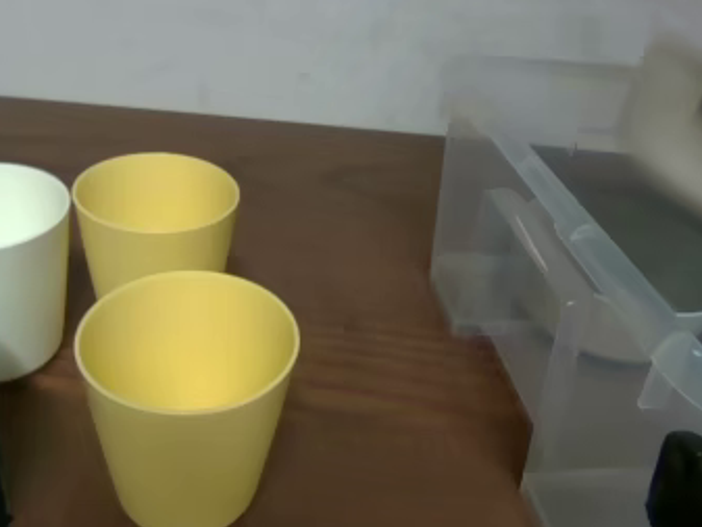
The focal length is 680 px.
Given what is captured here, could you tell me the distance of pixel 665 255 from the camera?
1.362 ft

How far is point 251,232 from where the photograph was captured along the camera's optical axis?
17.68 inches

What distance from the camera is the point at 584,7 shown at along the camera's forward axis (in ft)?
1.831

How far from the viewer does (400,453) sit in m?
0.315

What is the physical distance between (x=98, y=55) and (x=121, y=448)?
42.8 cm

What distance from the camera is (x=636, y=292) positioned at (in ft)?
0.668

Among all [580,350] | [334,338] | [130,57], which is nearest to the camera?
[580,350]

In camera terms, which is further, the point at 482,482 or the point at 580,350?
the point at 482,482

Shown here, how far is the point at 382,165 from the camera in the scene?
555mm

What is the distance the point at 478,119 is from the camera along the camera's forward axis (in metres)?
0.307

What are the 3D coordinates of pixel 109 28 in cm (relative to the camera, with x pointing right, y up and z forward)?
(-20.0, 19.5, 54.1)

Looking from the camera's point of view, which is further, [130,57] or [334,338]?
[130,57]

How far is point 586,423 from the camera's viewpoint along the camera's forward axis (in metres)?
0.247

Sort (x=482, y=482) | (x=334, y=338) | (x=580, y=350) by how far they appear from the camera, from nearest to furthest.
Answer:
(x=580, y=350) → (x=482, y=482) → (x=334, y=338)

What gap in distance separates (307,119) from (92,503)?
0.404 metres

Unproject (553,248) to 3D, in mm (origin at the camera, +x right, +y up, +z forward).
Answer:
(74, 6, 253)

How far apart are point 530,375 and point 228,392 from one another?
144 millimetres

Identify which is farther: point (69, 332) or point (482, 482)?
point (69, 332)

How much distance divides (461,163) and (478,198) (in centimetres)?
2.0

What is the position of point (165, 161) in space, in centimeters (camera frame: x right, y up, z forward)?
(-9.5, 5.2, 34.1)

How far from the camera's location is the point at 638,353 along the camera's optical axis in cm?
20.8

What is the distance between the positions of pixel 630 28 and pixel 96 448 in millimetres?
523

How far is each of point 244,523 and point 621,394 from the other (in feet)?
0.500
